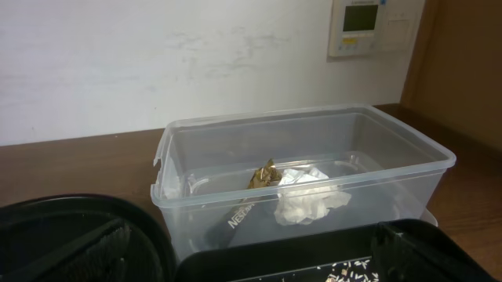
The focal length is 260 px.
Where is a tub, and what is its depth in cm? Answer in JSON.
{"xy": [189, 180], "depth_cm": 40.6}
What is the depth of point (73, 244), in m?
0.071
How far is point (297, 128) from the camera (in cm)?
41.5
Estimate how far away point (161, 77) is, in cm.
56.3
